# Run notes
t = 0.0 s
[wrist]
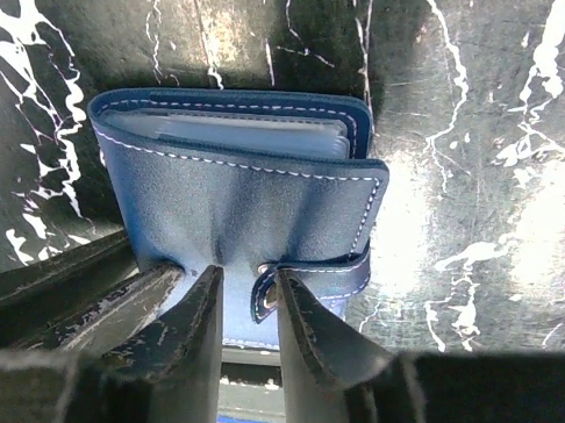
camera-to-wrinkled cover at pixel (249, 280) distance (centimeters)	14.9
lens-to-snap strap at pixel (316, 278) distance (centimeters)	14.1
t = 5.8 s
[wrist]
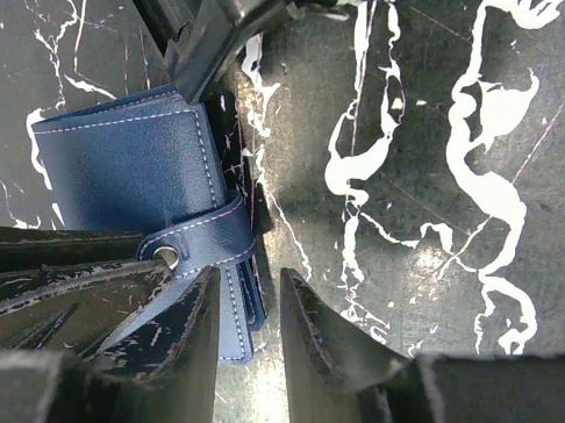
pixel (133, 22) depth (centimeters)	16.1
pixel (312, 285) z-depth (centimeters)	18.0
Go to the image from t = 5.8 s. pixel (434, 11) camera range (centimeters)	13.6
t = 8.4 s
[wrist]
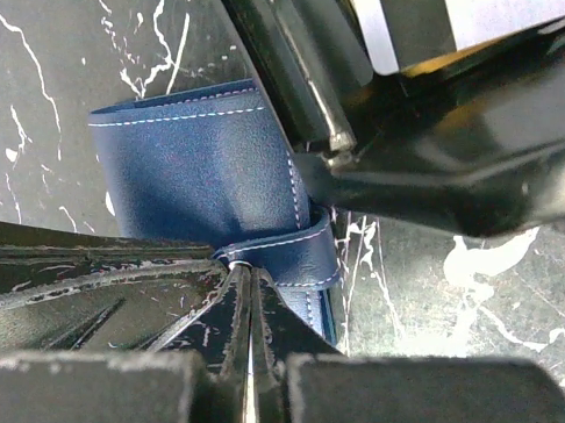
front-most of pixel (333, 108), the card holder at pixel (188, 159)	pixel (333, 108)
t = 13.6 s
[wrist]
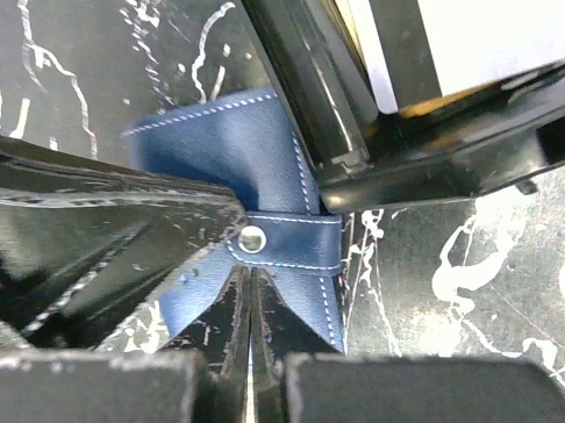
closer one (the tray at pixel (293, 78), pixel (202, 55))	tray at pixel (293, 78)
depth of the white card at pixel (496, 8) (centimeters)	12.4
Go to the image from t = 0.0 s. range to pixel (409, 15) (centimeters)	9.9
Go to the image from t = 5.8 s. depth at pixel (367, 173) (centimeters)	15.8
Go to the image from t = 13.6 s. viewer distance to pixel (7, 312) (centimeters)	11.9
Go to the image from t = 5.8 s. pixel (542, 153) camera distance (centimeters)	14.2
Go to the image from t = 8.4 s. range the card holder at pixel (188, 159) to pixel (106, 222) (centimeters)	6.8
